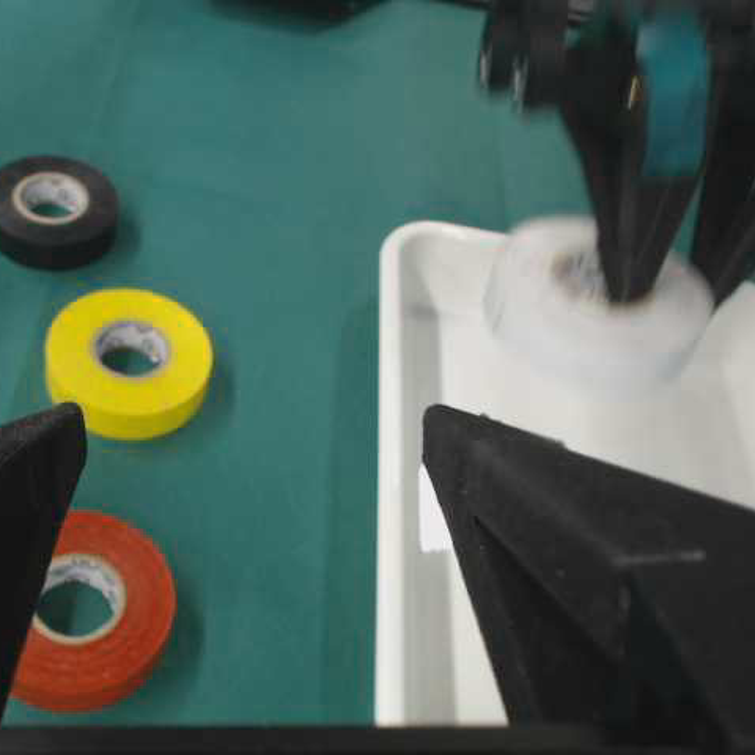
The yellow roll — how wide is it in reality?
0.073 metres.
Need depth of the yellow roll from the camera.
0.439 metres.
